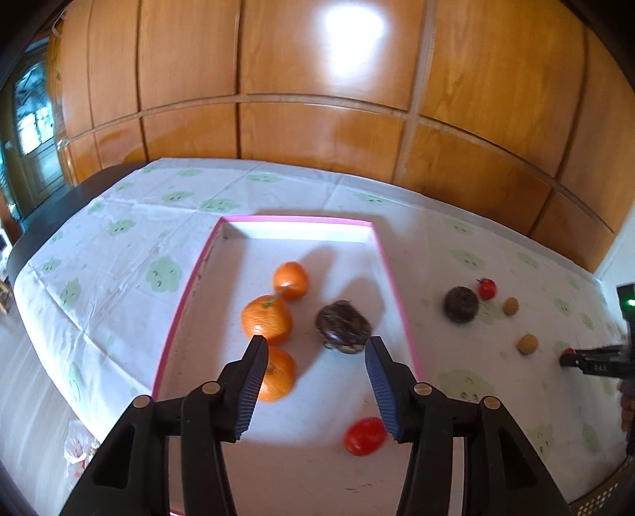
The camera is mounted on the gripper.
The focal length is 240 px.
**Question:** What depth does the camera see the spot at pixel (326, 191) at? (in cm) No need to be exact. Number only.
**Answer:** 40

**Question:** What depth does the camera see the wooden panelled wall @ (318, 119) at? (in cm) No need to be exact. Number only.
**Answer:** 43

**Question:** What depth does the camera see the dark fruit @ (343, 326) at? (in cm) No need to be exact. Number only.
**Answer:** 17

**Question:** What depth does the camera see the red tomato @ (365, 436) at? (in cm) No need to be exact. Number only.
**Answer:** 13

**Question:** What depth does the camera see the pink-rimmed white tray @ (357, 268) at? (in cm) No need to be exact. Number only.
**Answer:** 27

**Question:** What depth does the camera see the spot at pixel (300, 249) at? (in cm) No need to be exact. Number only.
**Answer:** 28

